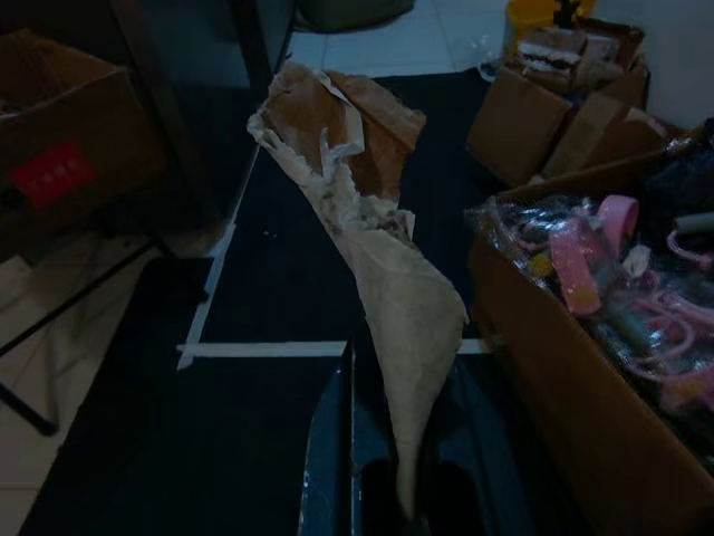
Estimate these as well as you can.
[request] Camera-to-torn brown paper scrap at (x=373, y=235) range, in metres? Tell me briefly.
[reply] Approximately 0.075 m.
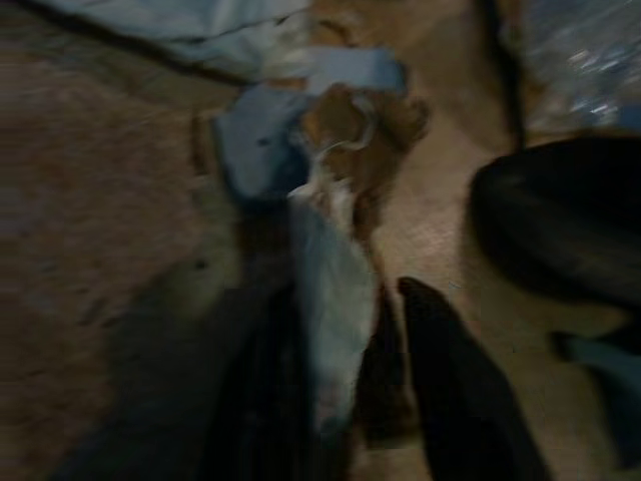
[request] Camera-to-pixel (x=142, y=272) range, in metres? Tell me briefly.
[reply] Approximately 0.102 m.
